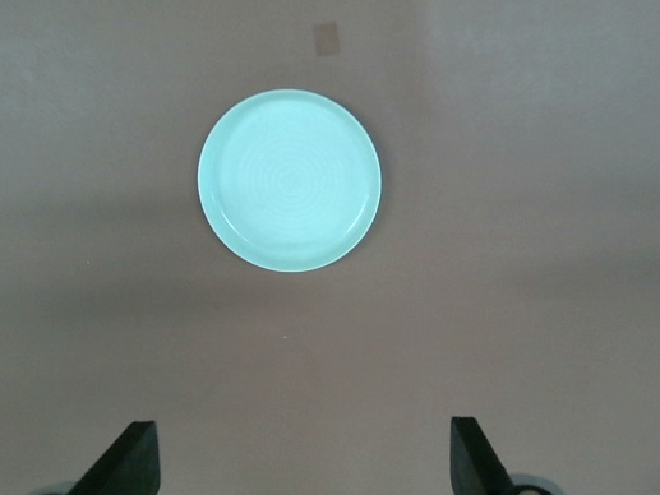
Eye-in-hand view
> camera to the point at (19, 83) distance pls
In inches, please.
19.4 inches
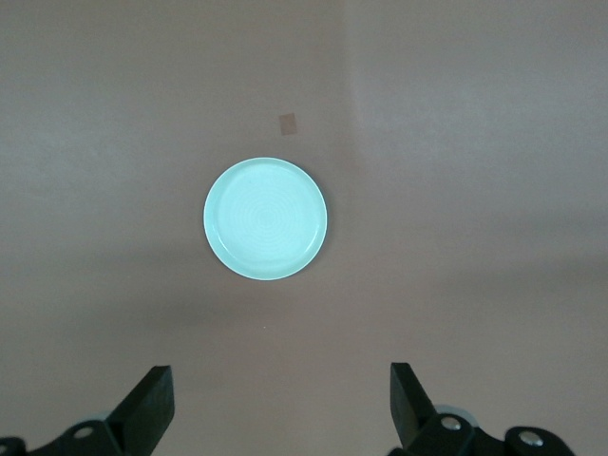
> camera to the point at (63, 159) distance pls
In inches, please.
21.9 inches
